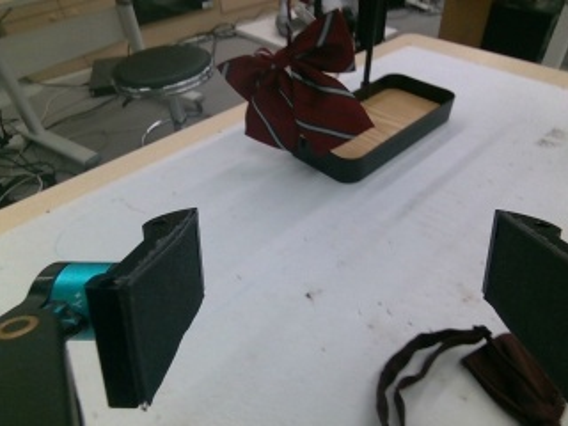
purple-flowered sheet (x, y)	Not in the image.
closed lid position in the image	No closed lid in view.
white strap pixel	Not found.
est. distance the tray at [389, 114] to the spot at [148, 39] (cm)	240.7
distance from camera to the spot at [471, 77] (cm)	54.7
